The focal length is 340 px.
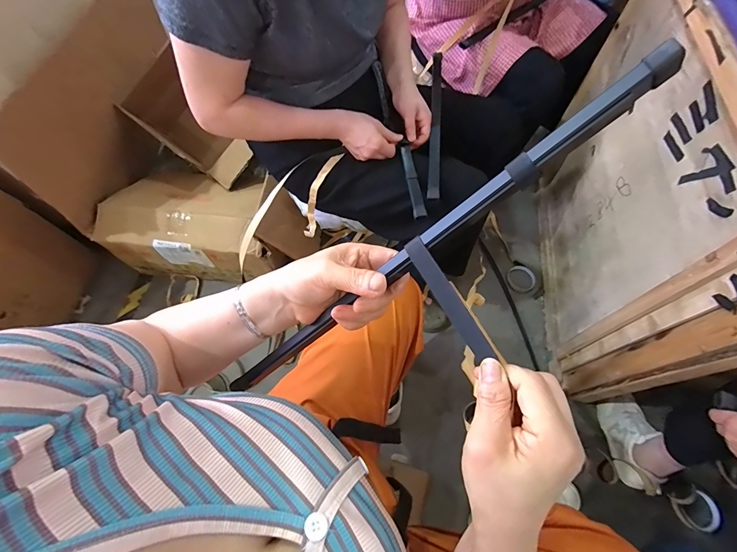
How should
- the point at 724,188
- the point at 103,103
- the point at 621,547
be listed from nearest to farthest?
1. the point at 621,547
2. the point at 724,188
3. the point at 103,103

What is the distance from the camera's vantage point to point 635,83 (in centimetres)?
18.3

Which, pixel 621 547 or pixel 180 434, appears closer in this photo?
pixel 180 434

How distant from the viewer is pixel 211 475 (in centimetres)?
21.5

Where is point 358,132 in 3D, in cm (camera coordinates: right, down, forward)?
(-1.8, -25.6, 60.1)

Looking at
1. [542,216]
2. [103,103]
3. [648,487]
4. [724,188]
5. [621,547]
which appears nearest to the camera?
[621,547]

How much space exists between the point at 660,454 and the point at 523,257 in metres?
0.566

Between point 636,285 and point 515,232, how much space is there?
0.479m

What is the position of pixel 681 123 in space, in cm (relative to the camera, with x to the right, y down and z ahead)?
(55.6, -27.1, 59.9)

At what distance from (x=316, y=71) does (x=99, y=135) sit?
657 mm

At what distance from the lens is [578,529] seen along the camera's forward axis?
0.442 m

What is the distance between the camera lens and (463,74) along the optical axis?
911 mm

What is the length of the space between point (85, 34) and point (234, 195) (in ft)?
1.413

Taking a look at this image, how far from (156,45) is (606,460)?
1440 millimetres

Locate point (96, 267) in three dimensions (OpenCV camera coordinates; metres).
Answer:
(-0.805, -0.024, 0.998)

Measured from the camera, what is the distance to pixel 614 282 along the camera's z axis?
0.713 meters

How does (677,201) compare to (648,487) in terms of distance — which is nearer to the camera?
(677,201)

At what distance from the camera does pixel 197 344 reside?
327 millimetres

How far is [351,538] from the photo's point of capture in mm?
223

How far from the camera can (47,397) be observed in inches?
6.78

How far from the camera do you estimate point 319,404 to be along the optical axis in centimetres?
48.7

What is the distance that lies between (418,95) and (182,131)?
918mm
